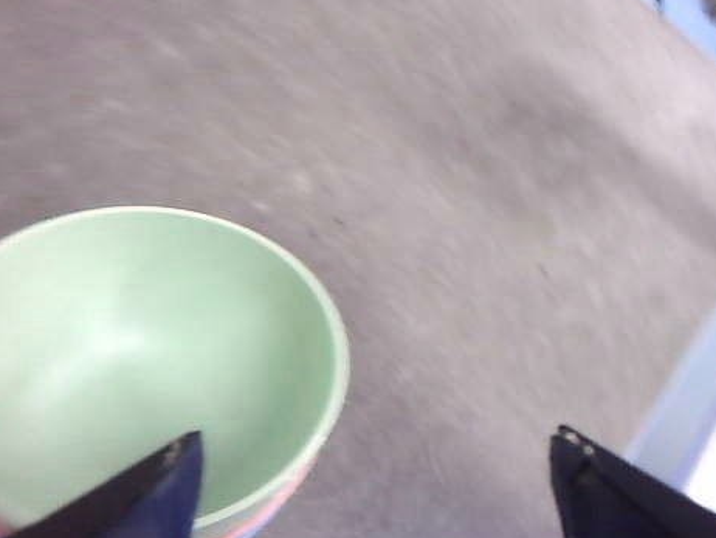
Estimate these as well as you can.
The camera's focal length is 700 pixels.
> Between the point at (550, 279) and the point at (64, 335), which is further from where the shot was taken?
the point at (550, 279)
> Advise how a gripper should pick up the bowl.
Pinch the rim gently with one finger inside and one outside, then lift it slowly while keeping it level.
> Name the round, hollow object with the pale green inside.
It is a bowl.
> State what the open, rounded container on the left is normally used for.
Holding or serving food
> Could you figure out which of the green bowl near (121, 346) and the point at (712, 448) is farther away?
the point at (712, 448)
